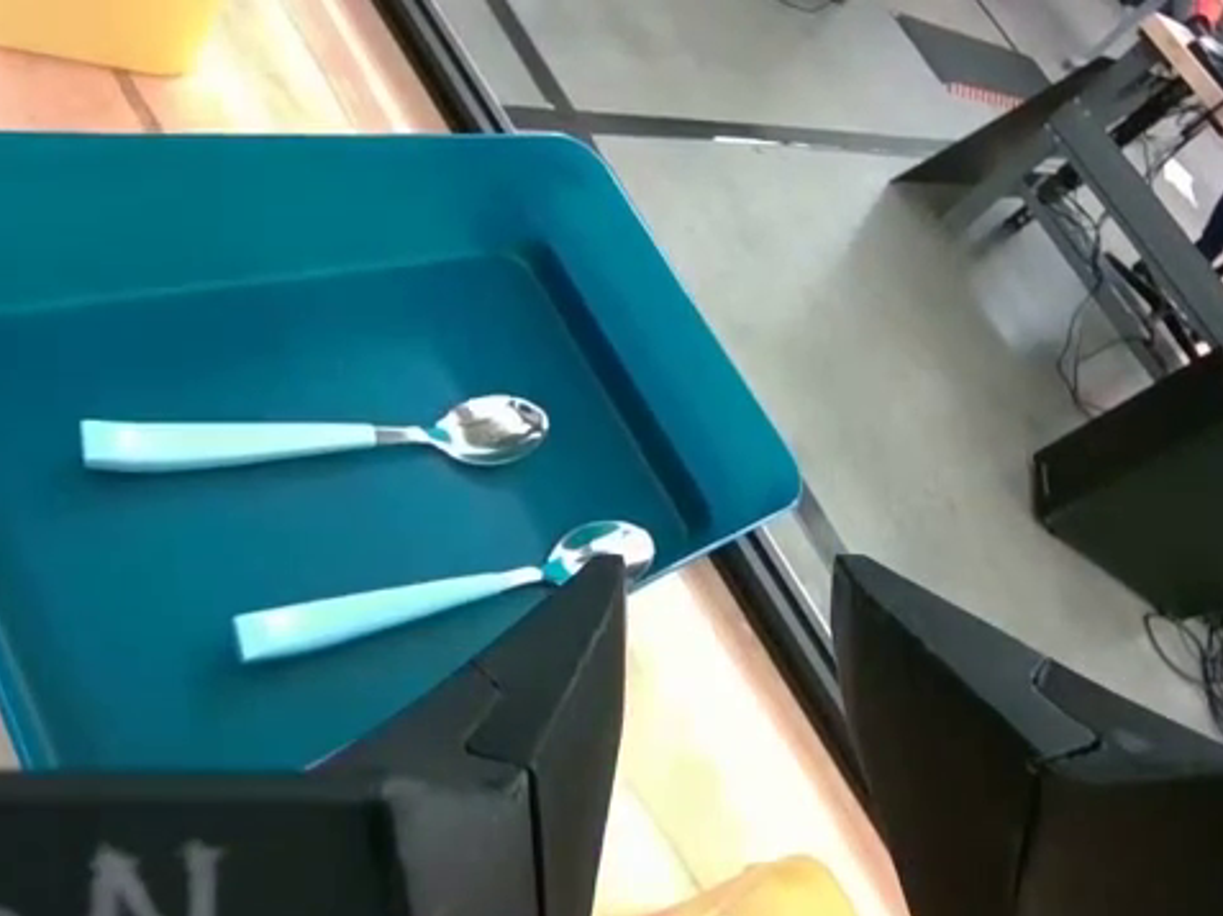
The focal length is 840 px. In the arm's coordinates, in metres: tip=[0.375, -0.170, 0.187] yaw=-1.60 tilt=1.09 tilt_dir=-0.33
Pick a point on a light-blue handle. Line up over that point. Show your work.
Light-blue handle: pixel (306, 627)
Spot straight below the gripper: (377, 862)
Offset right in the picture ≈ -0.038 m
Offset up in the picture ≈ 0.058 m
Picture right, in the arm's axes = (cos(yaw), sin(yaw)) = (cos(-1.60), sin(-1.60)) = (-0.029, -1.000)
Picture up, in the arm's axes = (-sin(yaw), cos(yaw)) = (1.000, -0.029)
Move = offset right × picture right + offset up × picture up = -0.038 × (-0.029, -1.000) + 0.058 × (1.000, -0.029) = (0.059, 0.036) m
Target = tip + move = (0.375, -0.170) + (0.059, 0.036) = (0.434, -0.134) m
Distance to move = √(0.059² + 0.036²) = 0.069 m
Already lined up (within 0.02 m)? 0.069 ≥ 0.02, so no
